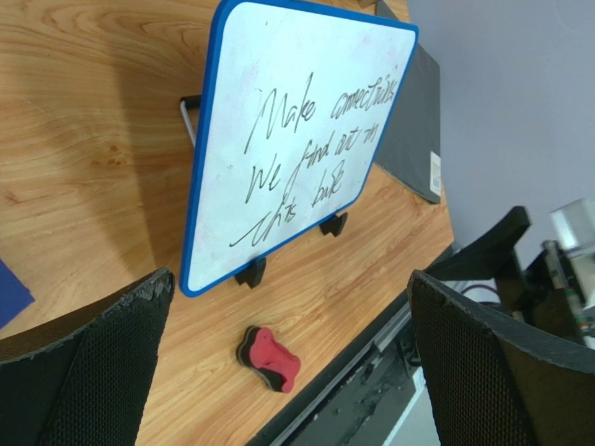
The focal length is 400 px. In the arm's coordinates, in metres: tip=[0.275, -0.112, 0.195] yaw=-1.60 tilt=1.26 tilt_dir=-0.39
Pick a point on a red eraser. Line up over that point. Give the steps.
Red eraser: pixel (264, 355)
Spot straight below the gripper: (81, 292)
Error right in the image ≈ 0.164 m
Error up in the image ≈ -0.049 m
Image right, in the arm's axes = (cos(yaw), sin(yaw)) = (cos(-1.60), sin(-1.60)) = (-0.029, -1.000)
Image up, in the arm's axes = (-sin(yaw), cos(yaw)) = (1.000, -0.029)
Move = error right * image right + error up * image up = 0.164 * (-0.029, -1.000) + (-0.049) * (1.000, -0.029) = (-0.054, -0.163) m
Target = tip + move = (0.275, -0.112) + (-0.054, -0.163) = (0.221, -0.275) m
Length of the move = sqrt((-0.054)^2 + (-0.163)^2) = 0.172 m
Already lined up (within 0.02 m)? 0.172 >= 0.02, so no
